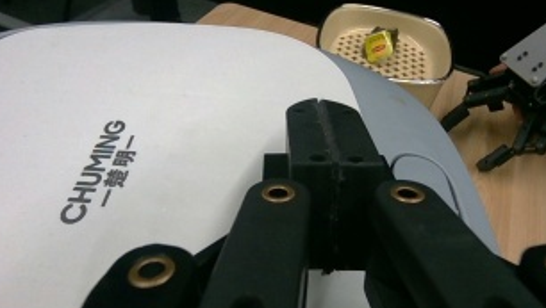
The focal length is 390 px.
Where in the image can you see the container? column 427, row 82
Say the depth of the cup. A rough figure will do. I can't tell, because I don't see any cup.
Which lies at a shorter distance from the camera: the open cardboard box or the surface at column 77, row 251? I'd need a view that shows the open cardboard box, and this one doesn't.
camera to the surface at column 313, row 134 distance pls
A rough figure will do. From the lens, the surface at column 313, row 134 is about 10 cm away.
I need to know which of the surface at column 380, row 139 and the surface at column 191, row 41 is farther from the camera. In this photo, of the surface at column 380, row 139 and the surface at column 191, row 41, the more distant one is the surface at column 191, row 41.
